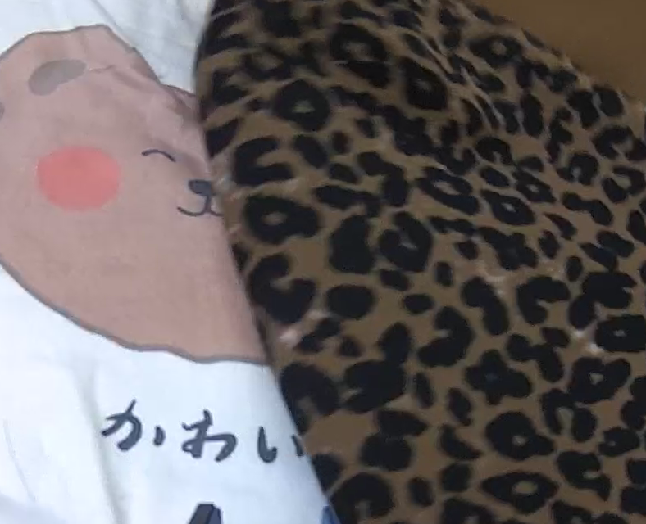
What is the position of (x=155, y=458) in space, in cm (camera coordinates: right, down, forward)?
(-5.5, 6.3, 18.4)

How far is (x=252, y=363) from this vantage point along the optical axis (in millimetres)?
216

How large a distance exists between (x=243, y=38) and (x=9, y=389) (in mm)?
179

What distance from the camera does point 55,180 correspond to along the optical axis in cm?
23.0

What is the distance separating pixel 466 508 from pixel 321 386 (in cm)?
6.8

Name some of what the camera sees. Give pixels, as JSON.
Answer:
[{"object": "leopard-print garment", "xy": [523, 274]}]

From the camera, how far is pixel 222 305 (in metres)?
0.22

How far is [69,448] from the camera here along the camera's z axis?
17.4 centimetres

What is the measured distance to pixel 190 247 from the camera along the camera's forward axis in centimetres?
23.3

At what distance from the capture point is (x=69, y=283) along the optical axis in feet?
0.68

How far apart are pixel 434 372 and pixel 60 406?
0.438 feet

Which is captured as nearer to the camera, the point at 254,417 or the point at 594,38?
the point at 254,417

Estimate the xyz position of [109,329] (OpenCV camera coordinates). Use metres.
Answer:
(-0.075, 0.023, 0.203)

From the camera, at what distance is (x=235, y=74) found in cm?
25.9

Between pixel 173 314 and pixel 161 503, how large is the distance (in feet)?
0.23

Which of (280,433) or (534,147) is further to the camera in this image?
(534,147)

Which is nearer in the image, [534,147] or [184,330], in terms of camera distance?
[184,330]

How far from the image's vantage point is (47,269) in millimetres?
207
